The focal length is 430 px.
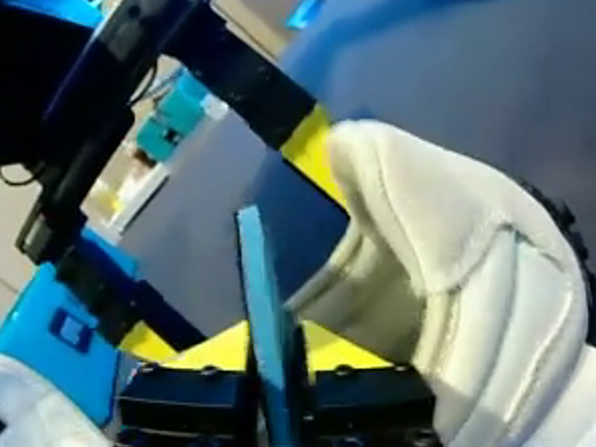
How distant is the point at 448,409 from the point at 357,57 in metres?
0.498

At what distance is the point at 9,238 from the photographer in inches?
85.93

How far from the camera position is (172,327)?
0.164 meters

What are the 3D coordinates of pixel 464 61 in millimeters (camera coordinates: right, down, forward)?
(138, -128, 311)

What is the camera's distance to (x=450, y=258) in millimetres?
82

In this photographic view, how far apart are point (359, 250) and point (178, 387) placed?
0.069 meters

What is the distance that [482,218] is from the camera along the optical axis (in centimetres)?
8.5

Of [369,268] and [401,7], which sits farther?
[401,7]

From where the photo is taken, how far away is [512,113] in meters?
0.234

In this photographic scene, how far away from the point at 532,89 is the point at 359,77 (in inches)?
10.26

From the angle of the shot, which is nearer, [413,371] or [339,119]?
[413,371]

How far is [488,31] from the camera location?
30.5cm

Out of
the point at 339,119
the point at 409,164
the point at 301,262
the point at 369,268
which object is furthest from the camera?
the point at 339,119

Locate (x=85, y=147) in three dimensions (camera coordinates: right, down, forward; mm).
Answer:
(-85, -28, 153)

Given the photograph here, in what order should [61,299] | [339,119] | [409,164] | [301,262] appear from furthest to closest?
[61,299] → [339,119] → [301,262] → [409,164]

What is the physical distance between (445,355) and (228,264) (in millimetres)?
358

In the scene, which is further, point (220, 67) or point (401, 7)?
point (401, 7)

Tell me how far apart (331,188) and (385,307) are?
42mm

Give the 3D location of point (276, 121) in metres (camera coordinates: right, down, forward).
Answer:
(-0.007, -0.032, 0.131)

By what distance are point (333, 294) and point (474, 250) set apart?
0.058 meters

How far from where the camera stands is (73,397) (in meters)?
0.384

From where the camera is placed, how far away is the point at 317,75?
594 mm

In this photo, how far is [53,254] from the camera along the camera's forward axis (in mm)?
162
